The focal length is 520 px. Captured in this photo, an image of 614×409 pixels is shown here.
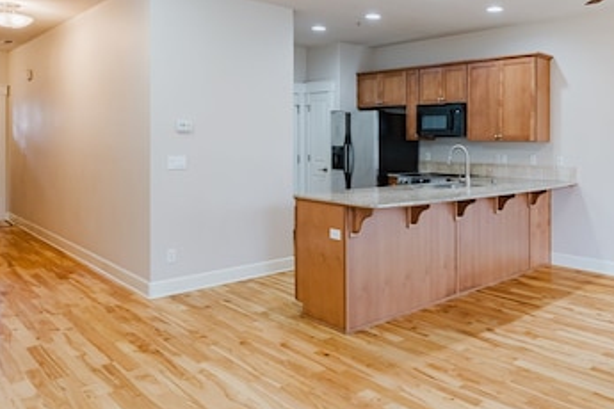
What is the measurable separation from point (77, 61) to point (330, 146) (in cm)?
314

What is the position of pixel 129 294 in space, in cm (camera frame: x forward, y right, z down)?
(522, -153, 77)

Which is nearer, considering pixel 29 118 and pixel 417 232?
pixel 417 232

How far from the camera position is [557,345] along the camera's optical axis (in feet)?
11.3

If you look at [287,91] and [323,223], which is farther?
[287,91]

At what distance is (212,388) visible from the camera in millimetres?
3238

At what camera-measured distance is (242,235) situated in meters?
5.53

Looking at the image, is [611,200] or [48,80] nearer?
[611,200]

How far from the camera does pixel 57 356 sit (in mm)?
3866

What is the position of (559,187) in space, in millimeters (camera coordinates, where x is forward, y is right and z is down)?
(5234, 2717, -169)

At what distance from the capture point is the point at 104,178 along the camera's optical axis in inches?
229

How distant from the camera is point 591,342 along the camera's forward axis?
3474mm

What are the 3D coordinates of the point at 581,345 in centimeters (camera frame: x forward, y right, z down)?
(343, 189, 98)

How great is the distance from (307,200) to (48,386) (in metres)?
1.93

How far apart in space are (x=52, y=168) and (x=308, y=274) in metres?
4.54

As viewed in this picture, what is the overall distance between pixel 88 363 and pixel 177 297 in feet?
4.44

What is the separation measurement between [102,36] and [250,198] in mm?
2277

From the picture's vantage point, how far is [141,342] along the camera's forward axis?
13.2 ft

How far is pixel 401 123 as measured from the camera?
6.89 metres

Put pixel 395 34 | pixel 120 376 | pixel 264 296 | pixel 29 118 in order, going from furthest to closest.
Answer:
pixel 29 118 → pixel 395 34 → pixel 264 296 → pixel 120 376

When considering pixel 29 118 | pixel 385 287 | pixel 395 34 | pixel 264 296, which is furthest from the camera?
pixel 29 118

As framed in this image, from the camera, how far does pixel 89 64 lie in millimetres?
6114

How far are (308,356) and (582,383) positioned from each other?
1701 millimetres
